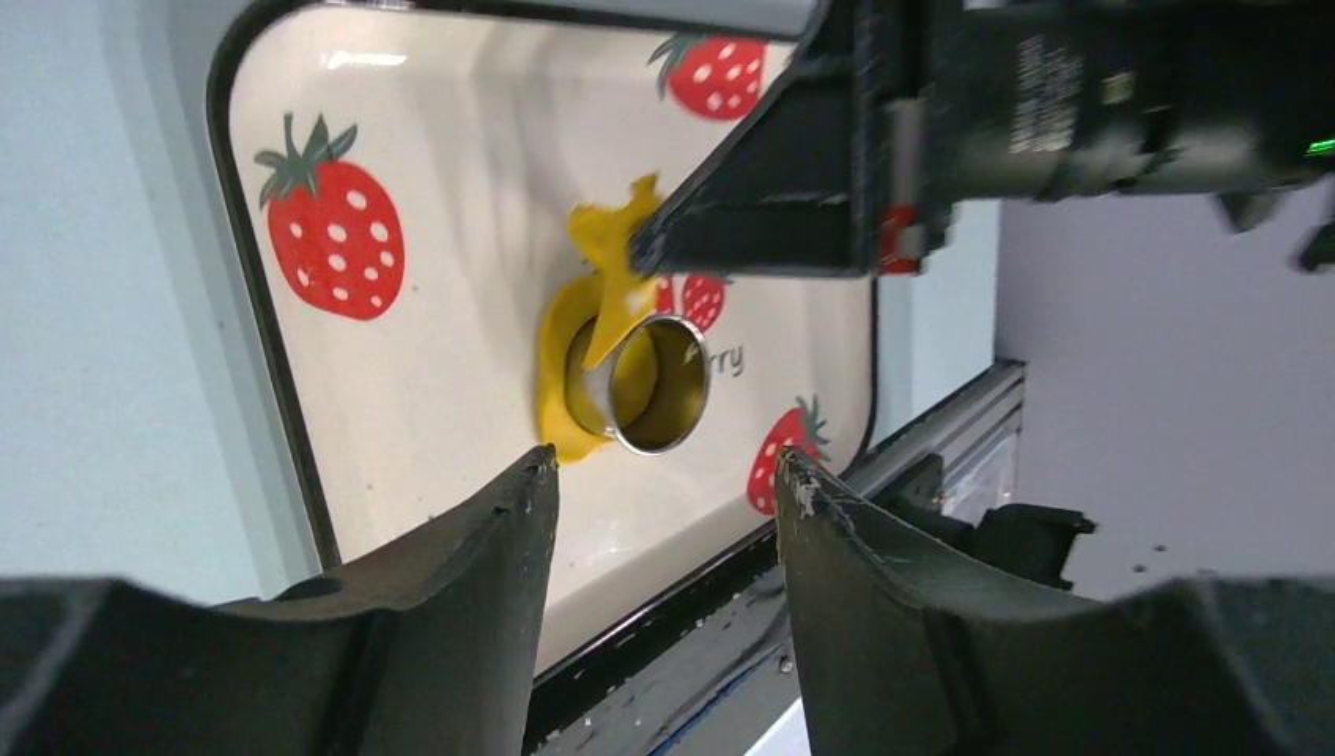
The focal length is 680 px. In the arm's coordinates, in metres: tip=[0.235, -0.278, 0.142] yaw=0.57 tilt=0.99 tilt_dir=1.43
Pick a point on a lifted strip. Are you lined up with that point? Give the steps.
Lifted strip: pixel (605, 262)
Where the gripper would land if lowered vertically: (406, 386)
Error right in the image ~ 0.060 m
Error up in the image ~ 0.044 m
Image right, in the arm's axes = (cos(yaw), sin(yaw)) = (cos(0.57), sin(0.57)) = (0.842, 0.540)
Image up, in the arm's axes = (-sin(yaw), cos(yaw)) = (-0.540, 0.842)
Move = error right * image right + error up * image up = 0.060 * (0.842, 0.540) + 0.044 * (-0.540, 0.842) = (0.027, 0.069) m
Target = tip + move = (0.235, -0.278) + (0.027, 0.069) = (0.262, -0.209) m
Length of the move = sqrt(0.027**2 + 0.069**2) = 0.074 m
Lined up (within 0.02 m)? 0.074 >= 0.02, so no
